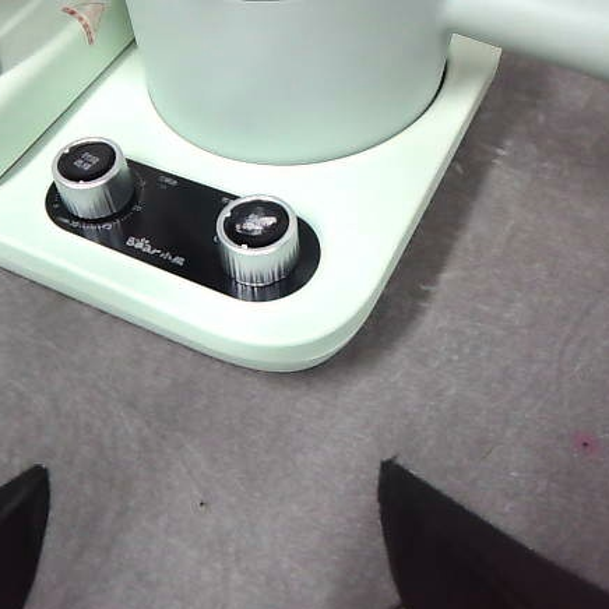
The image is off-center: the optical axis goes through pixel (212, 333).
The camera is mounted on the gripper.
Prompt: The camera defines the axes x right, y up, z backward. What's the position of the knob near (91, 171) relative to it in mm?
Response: (-54, 72, -281)

